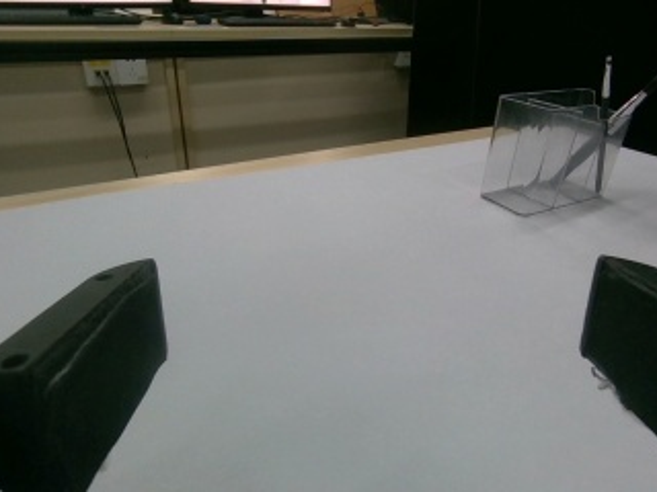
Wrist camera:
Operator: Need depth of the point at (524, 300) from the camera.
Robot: 0.297 metres
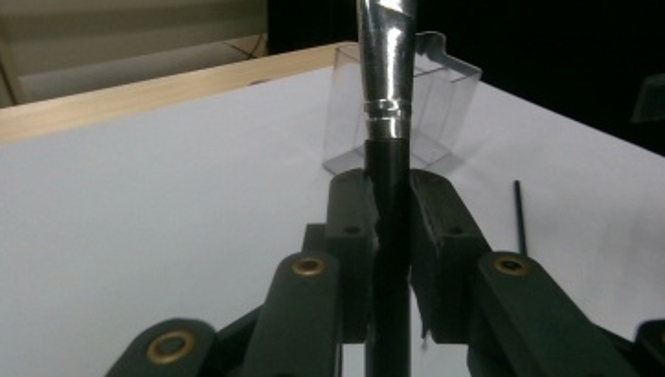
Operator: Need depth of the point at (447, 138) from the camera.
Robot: 0.346 metres
